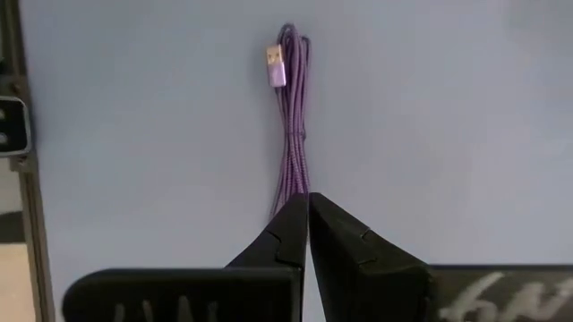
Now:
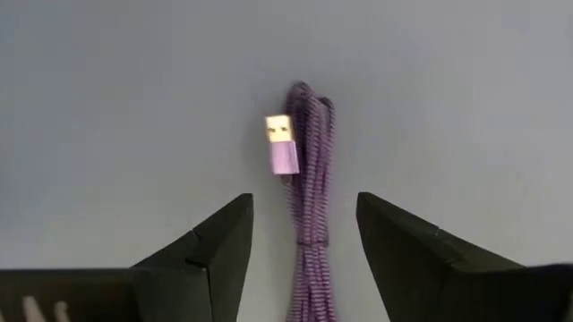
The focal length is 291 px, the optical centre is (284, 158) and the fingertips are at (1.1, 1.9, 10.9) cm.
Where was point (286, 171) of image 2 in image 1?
[277, 84]
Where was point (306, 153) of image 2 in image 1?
[291, 74]
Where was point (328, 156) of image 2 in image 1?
[305, 76]
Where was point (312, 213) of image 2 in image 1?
[295, 114]
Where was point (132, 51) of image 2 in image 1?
out of view
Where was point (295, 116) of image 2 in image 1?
[284, 48]
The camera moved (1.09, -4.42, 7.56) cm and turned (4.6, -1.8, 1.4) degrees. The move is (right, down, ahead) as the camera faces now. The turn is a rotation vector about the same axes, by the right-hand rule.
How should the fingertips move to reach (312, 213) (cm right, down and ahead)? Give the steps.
Match in image 1: (295, 114)
Lens distortion: small
Corrected for the turn = (295, 114) rotated by (-4.6, 1.8, -1.4) degrees = (303, 137)
Parallax in y = 137 - 213 = -76 px
Pixels from centre = 137 - 158 = -21 px
Depth = (focal length * move down - pixels from centre * move ahead) / parallax = (291 * (-4.42) - (-21) * 7.56) / (-76) = (-1286.22 - (-158.76)) / (-76) = -1127.46 / (-76) = 14.8 cm
Right of the camera = (x - centre x) * depth / focal length = (312 - 284) * 14.8 / 291 = 1.4 cm
Down from the camera = (y - centre y) * depth / focal length = (213 - 158) * 14.8 / 291 = 2.8 cm
From the fingertips = (right, down, depth) - fingertips = (1.4, 2.8, 14.8) - (1.1, 1.9, 10.9) = (0.3, 0.9, 3.9) cm
If I closed now, would that point be between the fingertips? no
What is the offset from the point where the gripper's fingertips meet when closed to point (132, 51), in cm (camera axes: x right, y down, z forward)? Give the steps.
Match in image 1: out of view, so can't triangulate
Depth by eye: about 14.8 cm
Right of the camera = (x - centre x) * depth / focal length = (132 - 284) * 14.8 / 291 = -7.7 cm
Down from the camera = (y - centre y) * depth / focal length = (51 - 158) * 14.8 / 291 = -5.4 cm
From the fingertips = (right, down, depth) - fingertips = (-7.7, -5.4, 14.8) - (1.1, 1.9, 10.9) = (-8.8, -7.3, 3.9) cm
If I closed now, would that point be between the fingertips? no
